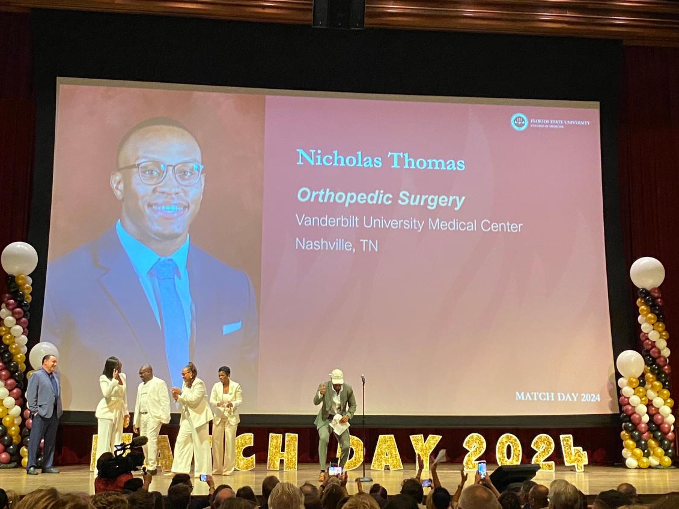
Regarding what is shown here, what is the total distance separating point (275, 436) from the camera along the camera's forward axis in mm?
9955

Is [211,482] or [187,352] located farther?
[187,352]

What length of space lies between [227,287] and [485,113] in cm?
404

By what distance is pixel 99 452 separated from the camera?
30.3 ft

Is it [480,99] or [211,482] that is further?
[480,99]

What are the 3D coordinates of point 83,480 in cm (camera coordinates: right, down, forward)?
(-257, 227, 840)

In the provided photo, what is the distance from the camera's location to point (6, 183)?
10.5m

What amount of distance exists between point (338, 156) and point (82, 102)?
3277 mm

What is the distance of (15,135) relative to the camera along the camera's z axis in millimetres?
10609

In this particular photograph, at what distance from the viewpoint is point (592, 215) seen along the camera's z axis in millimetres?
10993

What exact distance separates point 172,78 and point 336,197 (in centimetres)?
258

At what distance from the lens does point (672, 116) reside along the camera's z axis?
11680mm

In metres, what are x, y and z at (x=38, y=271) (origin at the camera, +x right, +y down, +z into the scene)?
(-3.69, 0.21, 10.22)

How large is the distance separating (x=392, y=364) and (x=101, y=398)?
3524mm

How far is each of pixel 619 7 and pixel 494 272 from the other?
3.90 meters

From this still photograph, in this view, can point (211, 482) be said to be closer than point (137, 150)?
Yes

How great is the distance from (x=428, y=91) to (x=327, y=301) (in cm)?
305

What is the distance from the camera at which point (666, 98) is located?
1172 cm

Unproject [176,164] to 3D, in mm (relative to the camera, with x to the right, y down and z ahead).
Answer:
(-2046, -1126, 10491)

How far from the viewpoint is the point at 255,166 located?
1056cm

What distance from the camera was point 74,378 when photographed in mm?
9889
